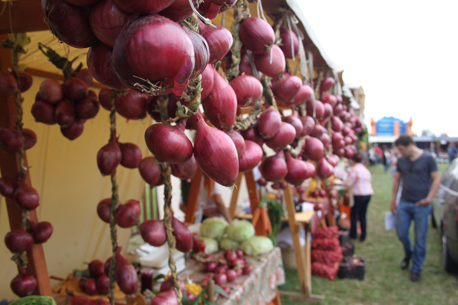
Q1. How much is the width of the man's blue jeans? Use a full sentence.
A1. Width-wise, the man's blue jeans comes in at 38 cm.

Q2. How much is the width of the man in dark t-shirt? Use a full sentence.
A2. Width-wise, the man in dark t-shirt comes in at 47 cm.

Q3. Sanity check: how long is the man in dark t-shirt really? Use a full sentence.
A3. Judging from the image, the man in dark t-shirt is about 174 cm long.

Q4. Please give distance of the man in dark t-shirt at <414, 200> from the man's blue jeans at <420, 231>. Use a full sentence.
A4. The man in dark t-shirt at <414, 200> and the man's blue jeans at <420, 231> are 39 cm apart.

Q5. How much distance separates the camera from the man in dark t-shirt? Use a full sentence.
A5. The camera sees the man in dark t-shirt at a depth of 450 cm.

